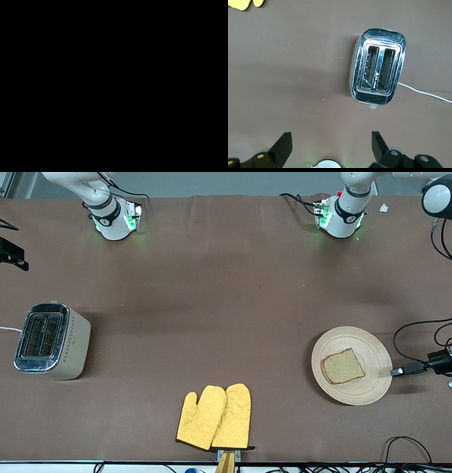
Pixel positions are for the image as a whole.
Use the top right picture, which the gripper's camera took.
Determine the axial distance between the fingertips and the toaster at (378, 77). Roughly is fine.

283 mm

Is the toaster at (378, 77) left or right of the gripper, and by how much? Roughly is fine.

right by 136 mm

